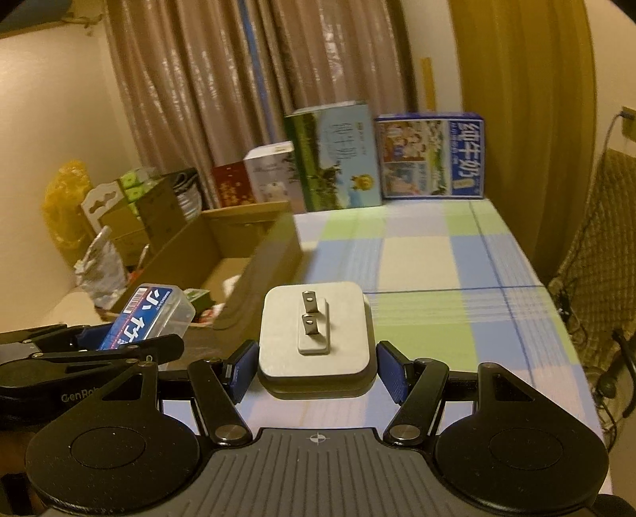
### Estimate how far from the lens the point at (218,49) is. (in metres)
~1.281 metres

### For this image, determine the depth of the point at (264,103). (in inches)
~56.7 inches

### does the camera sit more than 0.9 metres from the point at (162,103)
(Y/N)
Y

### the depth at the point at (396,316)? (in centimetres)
~45.6 centimetres

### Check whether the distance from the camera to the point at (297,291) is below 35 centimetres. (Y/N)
Y

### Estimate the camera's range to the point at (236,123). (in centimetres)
~157.6 centimetres

